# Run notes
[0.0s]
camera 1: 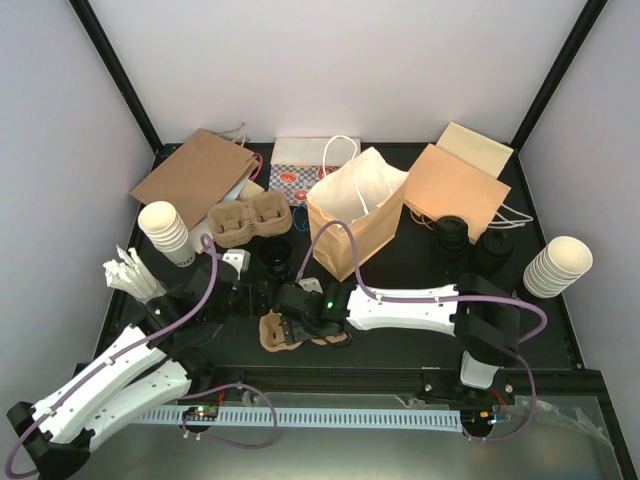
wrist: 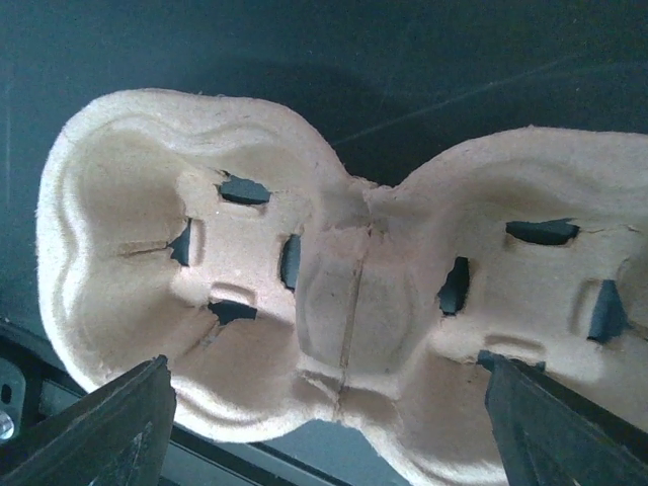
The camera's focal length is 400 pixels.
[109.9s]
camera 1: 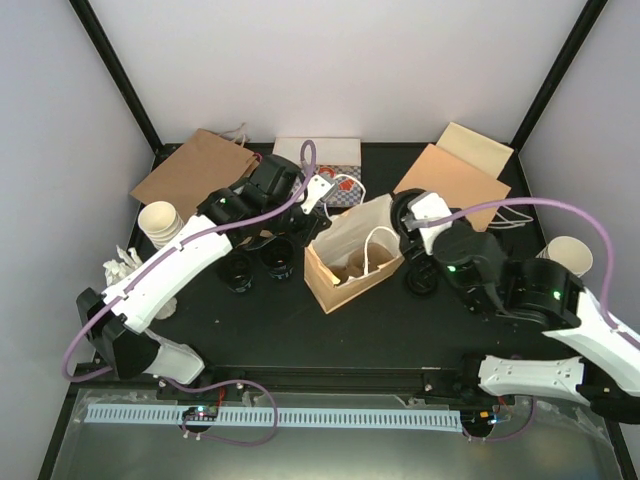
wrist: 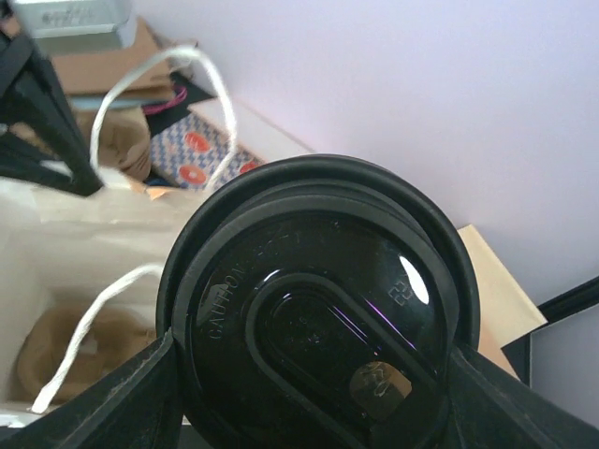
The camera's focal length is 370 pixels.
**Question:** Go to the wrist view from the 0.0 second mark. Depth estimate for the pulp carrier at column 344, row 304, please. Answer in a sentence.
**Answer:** It's 4.1 inches away.

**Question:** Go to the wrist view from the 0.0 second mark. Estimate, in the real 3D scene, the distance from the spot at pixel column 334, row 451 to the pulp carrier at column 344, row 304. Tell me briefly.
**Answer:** Just about 3.7 inches.

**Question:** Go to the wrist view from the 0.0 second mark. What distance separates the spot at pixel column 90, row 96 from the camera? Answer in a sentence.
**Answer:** Its depth is about 6.6 inches.

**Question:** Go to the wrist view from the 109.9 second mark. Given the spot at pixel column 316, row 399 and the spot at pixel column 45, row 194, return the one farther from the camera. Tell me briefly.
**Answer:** the spot at pixel column 45, row 194

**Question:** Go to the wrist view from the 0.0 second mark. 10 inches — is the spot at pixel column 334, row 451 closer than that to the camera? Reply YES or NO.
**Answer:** YES

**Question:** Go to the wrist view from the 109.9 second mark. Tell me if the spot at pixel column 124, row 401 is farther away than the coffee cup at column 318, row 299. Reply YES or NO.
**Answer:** NO

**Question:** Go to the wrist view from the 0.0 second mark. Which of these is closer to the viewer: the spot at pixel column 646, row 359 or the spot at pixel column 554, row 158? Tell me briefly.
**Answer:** Looks like the spot at pixel column 554, row 158.

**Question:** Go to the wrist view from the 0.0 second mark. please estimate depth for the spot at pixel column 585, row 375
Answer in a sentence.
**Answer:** It's about 5.3 inches away.

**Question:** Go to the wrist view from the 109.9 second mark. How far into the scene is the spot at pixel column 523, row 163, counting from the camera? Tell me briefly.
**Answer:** Roughly 23.2 inches.

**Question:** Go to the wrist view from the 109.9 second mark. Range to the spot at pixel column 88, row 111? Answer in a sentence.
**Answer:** It's 19.6 inches away.

